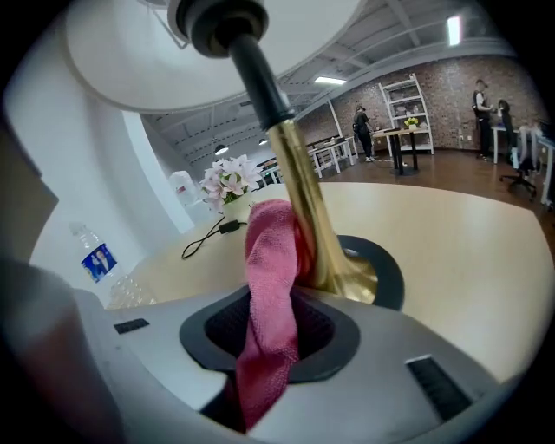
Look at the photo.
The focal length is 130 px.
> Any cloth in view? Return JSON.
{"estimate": true}
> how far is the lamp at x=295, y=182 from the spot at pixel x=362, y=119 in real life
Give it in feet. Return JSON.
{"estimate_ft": 14.0}
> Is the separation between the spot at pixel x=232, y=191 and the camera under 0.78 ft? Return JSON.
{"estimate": false}
